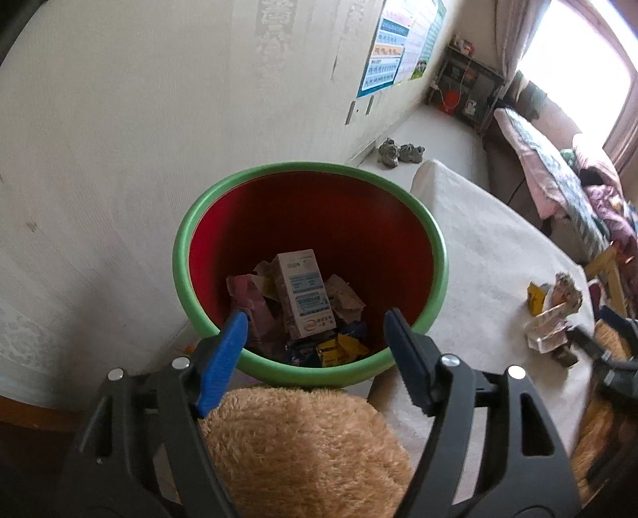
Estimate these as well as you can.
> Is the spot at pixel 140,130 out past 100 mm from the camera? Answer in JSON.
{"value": true}
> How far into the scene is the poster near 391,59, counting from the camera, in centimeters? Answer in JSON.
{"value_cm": 65.9}
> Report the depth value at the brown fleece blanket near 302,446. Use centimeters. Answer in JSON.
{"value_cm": 8.2}
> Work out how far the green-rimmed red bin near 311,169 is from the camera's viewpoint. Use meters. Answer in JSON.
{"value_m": 0.284}
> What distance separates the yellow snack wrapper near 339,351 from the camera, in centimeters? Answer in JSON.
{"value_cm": 25.4}
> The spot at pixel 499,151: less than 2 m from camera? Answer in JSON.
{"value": true}
